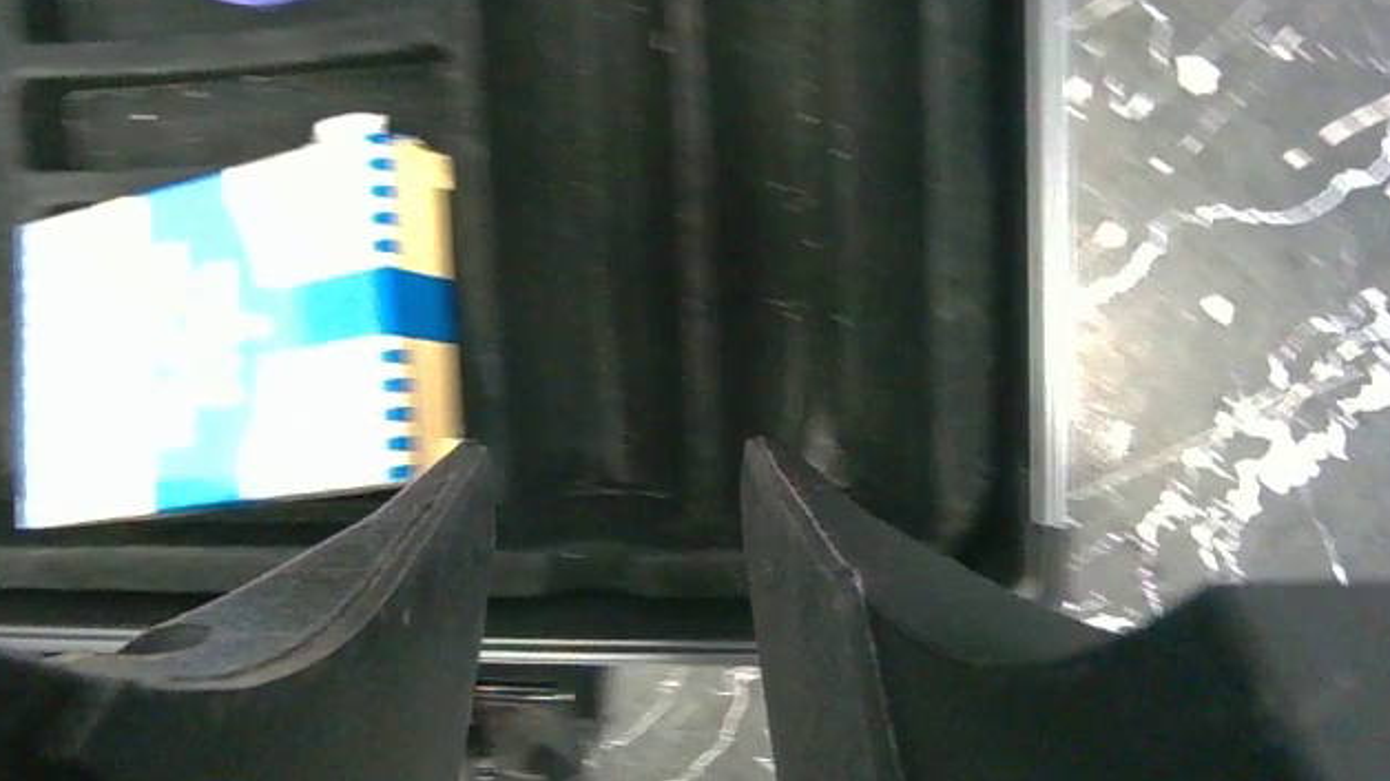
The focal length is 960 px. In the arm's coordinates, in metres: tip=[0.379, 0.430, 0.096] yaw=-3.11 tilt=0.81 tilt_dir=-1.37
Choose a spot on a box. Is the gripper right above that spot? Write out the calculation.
Box: pixel (240, 328)
Where the gripper would land: (661, 402)
Offset right in the picture ≈ -0.079 m
Offset up in the picture ≈ 0.016 m
Picture right, in the arm's axes = (cos(yaw), sin(yaw)) = (cos(-3.11), sin(-3.11)) = (-1.000, -0.032)
Picture up, in the arm's axes = (-sin(yaw), cos(yaw)) = (0.032, -1.000)
Move = offset right × picture right + offset up × picture up = -0.079 × (-1.000, -0.032) + 0.016 × (0.032, -1.000) = (0.080, -0.013) m
New position = tip + move = (0.379, 0.430) + (0.080, -0.013) = (0.459, 0.417) m
Length of the move = √(0.080² + (-0.013)²) = 0.081 m
Lined up (within 0.02 m)? 0.081 ≥ 0.02, so no
